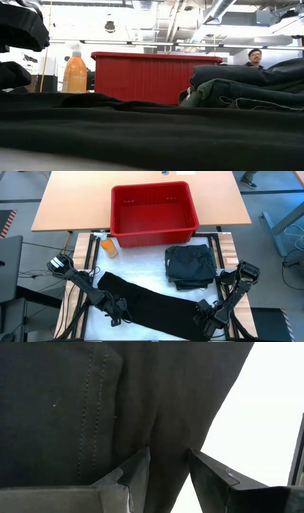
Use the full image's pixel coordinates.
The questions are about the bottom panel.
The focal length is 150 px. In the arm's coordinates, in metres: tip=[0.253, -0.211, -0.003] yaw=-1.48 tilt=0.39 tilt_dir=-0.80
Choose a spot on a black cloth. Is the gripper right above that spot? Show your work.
Black cloth: at (167, 444)
Going straight down, the gripper lands at: (167, 455)
Gap right in the image ≈ 0.000 m
Gap up in the image ≈ 0.008 m
Image right, in the arm's axes = (cos(yaw), sin(yaw)) = (cos(-1.48), sin(-1.48)) = (0.091, -0.996)
Image up, in the arm's axes = (-sin(yaw), cos(yaw)) = (0.996, 0.091)
Move = gap right * image right + gap up * image up = 0.000 * (0.091, -0.996) + 0.008 * (0.996, 0.091) = (0.008, 0.001) m
Target = tip + move = (0.253, -0.211) + (0.008, 0.001) = (0.261, -0.210) m
Length of the move = sqrt(0.008^2 + 0.001^2) = 0.008 m
Lined up (within 0.02 m)? 0.008 < 0.02, so yes
